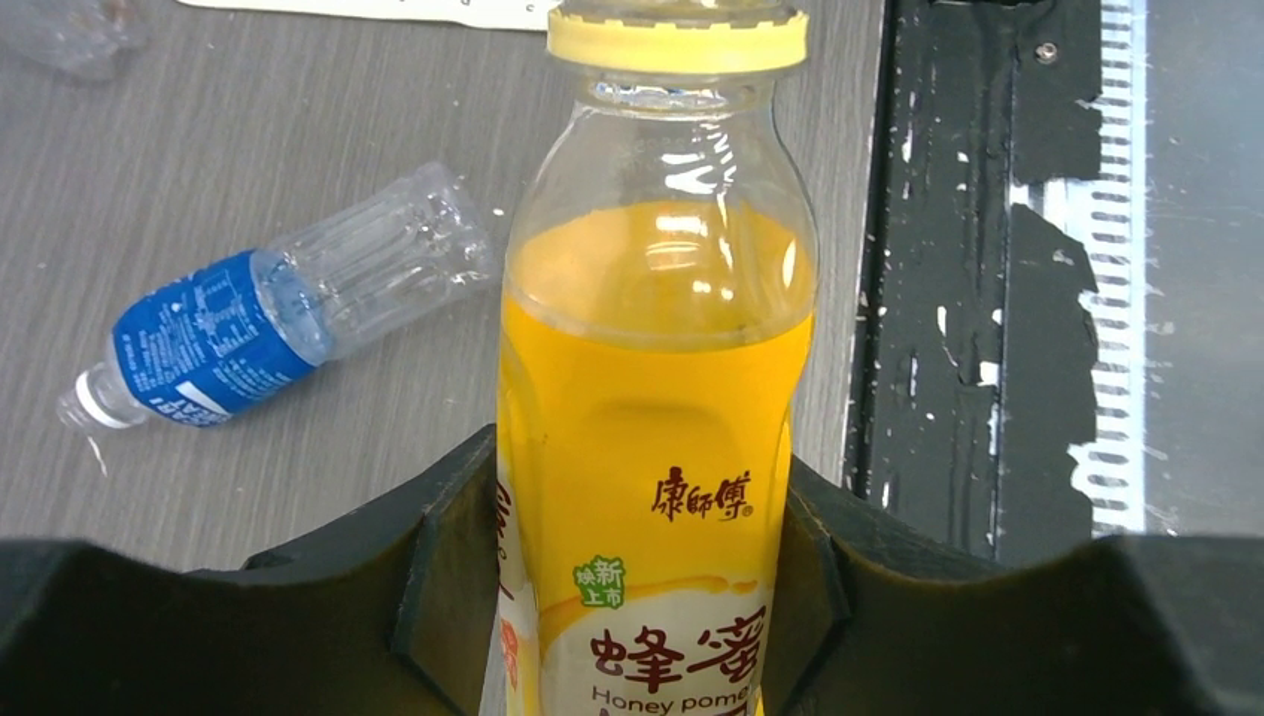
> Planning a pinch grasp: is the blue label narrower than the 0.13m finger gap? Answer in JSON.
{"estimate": true}
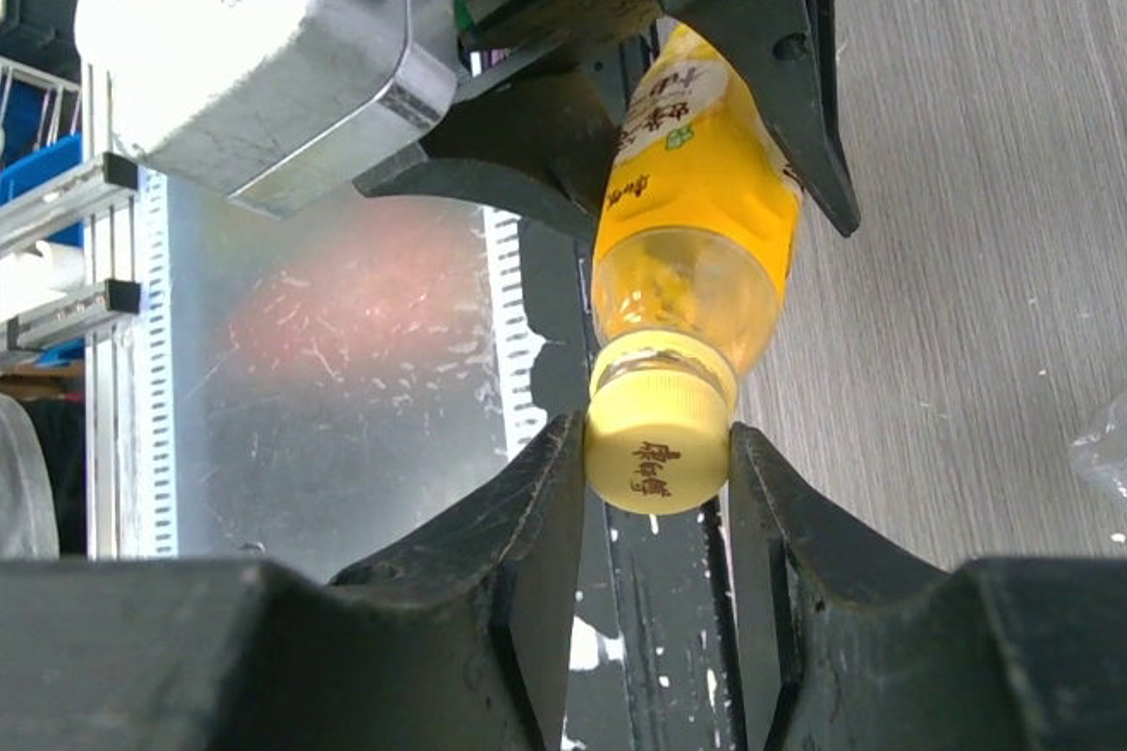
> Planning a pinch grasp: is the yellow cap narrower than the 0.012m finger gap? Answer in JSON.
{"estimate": false}
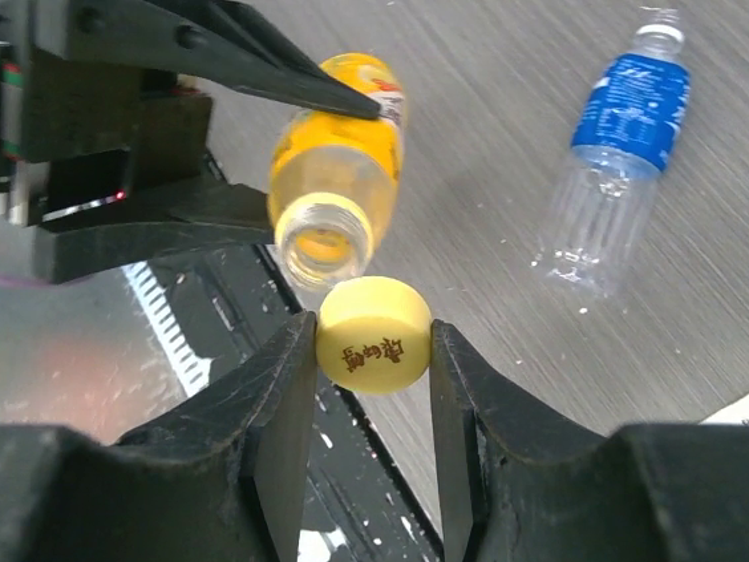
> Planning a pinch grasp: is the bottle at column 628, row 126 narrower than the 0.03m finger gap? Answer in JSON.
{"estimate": false}
